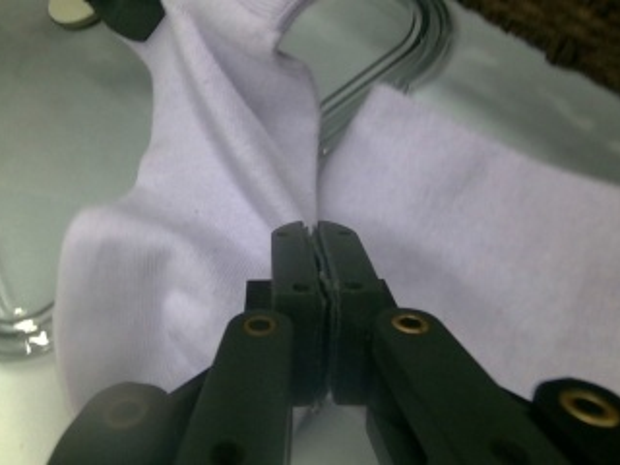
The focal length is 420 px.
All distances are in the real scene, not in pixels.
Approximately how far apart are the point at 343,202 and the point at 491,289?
0.134 feet

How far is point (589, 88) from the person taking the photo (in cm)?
13.5

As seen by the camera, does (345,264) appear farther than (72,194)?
No

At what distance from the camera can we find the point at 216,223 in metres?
0.11

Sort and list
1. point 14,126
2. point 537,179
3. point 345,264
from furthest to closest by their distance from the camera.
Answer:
point 14,126 > point 537,179 > point 345,264

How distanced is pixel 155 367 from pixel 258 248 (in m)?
0.04

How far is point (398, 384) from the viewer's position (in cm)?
6.1

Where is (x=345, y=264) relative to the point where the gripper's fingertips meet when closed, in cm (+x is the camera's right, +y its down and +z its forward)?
(0.8, 0.0, -3.0)

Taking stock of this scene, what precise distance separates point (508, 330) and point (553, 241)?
24 mm

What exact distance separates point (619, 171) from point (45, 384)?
17.8 cm

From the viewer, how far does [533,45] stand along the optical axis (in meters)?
0.14

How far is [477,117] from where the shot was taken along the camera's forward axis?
13.7 centimetres

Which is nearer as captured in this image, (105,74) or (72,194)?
(72,194)

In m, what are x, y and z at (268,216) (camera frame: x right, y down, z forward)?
(-0.011, -0.004, 0.107)

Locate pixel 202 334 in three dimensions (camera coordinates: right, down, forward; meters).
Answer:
(-0.025, 0.023, 0.094)

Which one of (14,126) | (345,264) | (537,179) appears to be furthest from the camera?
(14,126)

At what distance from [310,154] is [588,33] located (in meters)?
0.09

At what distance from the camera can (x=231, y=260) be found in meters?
0.10

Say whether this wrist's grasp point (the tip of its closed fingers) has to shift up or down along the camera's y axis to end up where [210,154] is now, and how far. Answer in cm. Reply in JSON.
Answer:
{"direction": "up", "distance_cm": 2.9}

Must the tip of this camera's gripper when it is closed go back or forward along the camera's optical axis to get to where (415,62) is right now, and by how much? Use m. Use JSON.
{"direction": "forward", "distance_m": 0.035}

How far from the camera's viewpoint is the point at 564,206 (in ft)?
0.33

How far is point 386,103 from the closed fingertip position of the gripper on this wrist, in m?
0.05

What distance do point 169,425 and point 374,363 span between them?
0.113 ft

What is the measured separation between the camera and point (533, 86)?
13.8 cm

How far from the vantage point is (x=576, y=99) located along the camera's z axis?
0.440 feet

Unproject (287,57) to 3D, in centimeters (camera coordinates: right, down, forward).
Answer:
(-0.7, -5.1, 12.1)

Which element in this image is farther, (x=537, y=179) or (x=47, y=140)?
(x=47, y=140)
